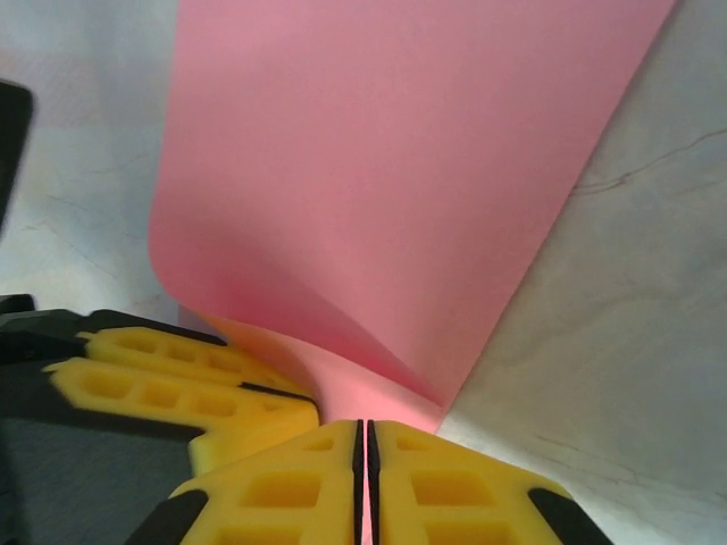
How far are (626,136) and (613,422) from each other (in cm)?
4.9

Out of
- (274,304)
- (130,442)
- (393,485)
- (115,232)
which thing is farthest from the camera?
(115,232)

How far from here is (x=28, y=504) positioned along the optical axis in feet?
0.272

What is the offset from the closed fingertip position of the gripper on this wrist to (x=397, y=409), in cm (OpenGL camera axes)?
(0.8, 0.2, -1.5)

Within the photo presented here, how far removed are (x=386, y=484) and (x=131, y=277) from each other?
0.462ft

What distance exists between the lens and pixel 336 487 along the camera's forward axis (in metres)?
0.063

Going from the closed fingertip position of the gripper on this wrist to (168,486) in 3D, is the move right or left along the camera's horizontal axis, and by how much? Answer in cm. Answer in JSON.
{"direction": "left", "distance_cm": 3.9}

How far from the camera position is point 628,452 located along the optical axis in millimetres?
79

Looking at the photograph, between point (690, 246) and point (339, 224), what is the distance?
0.212 ft

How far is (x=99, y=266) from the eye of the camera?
0.182 metres

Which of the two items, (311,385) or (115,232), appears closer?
(311,385)

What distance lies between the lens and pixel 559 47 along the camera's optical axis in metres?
0.066

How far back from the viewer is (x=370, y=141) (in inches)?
3.53

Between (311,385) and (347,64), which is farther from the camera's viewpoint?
(311,385)

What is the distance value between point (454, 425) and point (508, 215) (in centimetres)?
4.9

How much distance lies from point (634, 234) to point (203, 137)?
10.3cm

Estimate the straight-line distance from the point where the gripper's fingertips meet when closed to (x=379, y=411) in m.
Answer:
0.020

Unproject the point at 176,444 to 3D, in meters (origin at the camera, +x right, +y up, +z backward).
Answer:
(-0.036, -0.034, -0.087)

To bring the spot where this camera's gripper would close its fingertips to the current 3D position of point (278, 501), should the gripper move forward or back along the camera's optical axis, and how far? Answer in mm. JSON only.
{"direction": "back", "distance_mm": 22}

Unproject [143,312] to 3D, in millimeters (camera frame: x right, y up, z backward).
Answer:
(-83, -15, -172)

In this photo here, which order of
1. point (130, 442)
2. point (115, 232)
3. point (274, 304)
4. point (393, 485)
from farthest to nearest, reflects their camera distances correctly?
point (115, 232) → point (274, 304) → point (130, 442) → point (393, 485)

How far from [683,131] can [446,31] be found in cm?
3.9

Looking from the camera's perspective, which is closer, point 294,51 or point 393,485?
point 393,485

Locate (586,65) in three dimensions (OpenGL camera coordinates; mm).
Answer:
(33, 31, -65)

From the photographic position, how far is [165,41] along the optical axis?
11.6 cm

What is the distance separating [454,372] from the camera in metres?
0.095

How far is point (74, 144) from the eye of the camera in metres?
0.162
